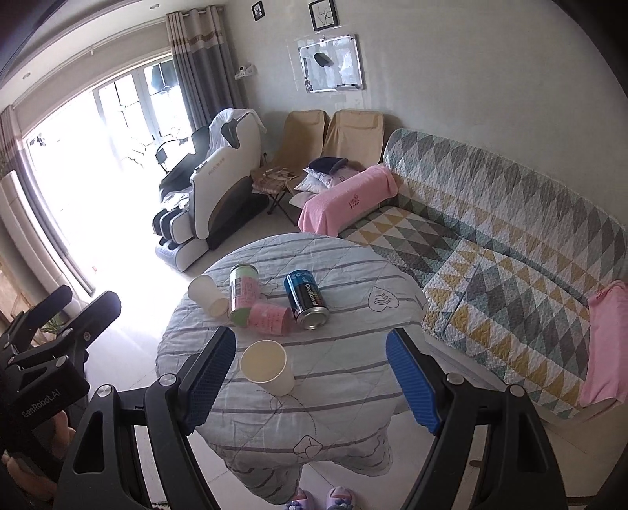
distance from camera to the white paper cup @ (268,366)? Answer: about 350 millimetres
What's the depth to the green-pink can @ (242,294)? Answer: about 461 millimetres
The blue can @ (306,300) is how far from the camera? Answer: about 429 millimetres
Checking: how far is the round table @ (353,353) from my camera right now? Answer: about 399 millimetres
What distance separates the pink cup @ (271,318) from the camera? Answer: about 425 millimetres
What distance separates the blue can @ (306,300) from the round table @ (353,353)? Answer: about 126 millimetres
depth from camera for the spot at (163,188) Answer: about 1855 millimetres
